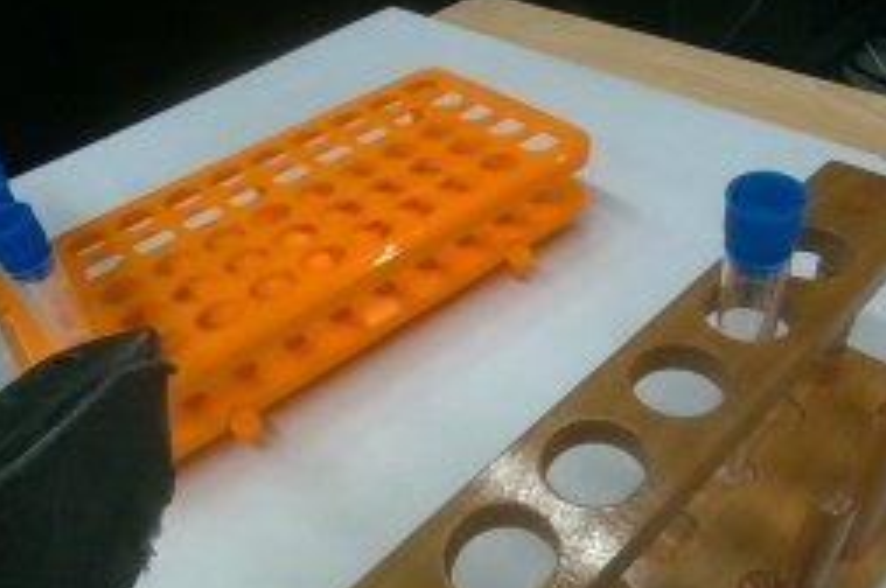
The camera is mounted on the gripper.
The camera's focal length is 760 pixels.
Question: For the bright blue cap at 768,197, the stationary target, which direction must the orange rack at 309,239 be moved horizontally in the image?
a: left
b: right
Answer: b

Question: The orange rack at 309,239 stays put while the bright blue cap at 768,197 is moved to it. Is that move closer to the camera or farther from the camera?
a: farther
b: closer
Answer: a

